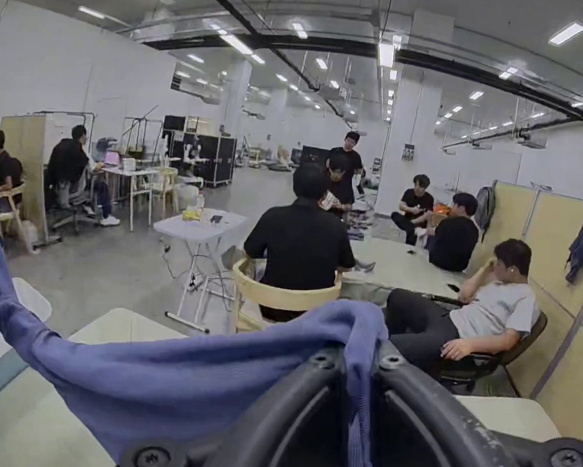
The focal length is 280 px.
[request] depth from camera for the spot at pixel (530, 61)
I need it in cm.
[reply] It's roughly 443.3 cm from the lens.
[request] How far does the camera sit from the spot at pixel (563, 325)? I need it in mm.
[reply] That's 1030 mm.
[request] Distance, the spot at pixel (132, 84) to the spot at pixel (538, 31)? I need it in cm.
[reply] Roughly 886.8 cm.
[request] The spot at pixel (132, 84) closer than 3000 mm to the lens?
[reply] no
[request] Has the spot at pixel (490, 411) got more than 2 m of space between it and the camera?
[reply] no
